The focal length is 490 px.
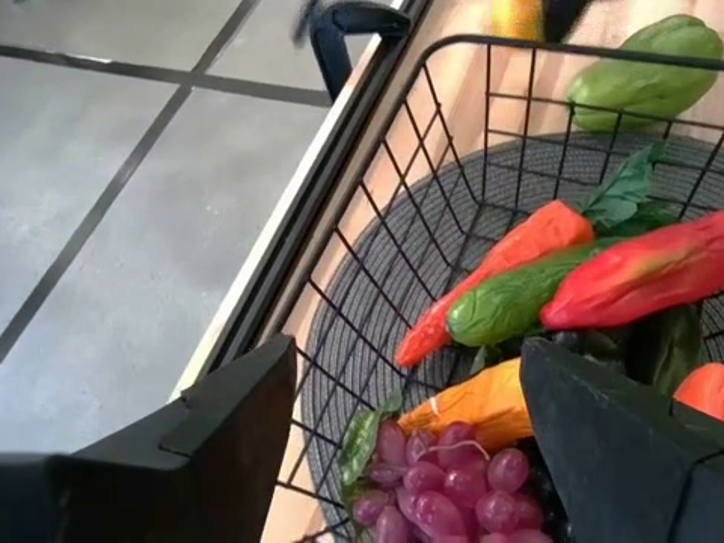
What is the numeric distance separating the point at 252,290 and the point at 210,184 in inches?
54.19

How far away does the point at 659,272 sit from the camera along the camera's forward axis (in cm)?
24.0

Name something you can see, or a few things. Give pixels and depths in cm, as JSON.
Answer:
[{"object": "carrot", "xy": [492, 267], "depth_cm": 29.1}, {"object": "red pepper", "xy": [658, 264], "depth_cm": 24.0}, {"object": "cucumber", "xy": [522, 299], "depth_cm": 25.6}]

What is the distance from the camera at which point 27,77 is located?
2244 mm

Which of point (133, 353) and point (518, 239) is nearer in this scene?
point (518, 239)

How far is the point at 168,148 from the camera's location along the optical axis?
5.842ft

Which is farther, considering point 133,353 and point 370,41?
point 133,353

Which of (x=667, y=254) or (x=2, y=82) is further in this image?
(x=2, y=82)

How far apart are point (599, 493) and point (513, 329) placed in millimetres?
187

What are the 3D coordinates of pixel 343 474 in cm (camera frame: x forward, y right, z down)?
(26.2, -1.0, 10.9)

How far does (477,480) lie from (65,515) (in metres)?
0.21

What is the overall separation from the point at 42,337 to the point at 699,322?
1693 mm

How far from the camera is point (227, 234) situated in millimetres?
1510

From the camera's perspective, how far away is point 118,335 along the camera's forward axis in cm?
142.3

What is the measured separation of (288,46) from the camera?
1.90 meters

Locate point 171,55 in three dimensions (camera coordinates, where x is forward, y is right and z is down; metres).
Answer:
(2.064, -0.799, -0.908)

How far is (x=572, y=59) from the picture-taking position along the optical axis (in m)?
0.40

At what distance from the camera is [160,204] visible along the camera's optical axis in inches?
64.97
